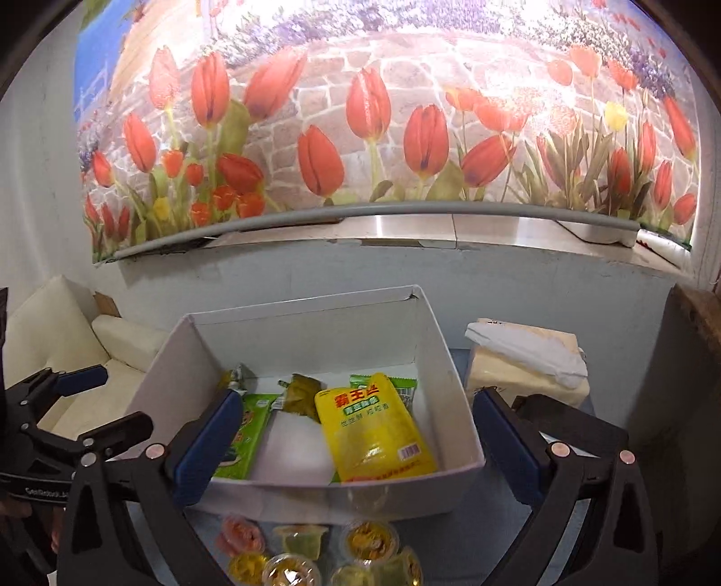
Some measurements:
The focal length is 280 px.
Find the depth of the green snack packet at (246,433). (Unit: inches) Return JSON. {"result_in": 11}
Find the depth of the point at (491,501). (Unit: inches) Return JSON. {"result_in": 8}
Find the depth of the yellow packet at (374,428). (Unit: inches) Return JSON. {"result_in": 10}
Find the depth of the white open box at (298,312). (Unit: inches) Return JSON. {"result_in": 12}
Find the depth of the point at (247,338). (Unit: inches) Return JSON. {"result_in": 13}
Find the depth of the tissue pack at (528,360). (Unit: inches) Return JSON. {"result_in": 8}
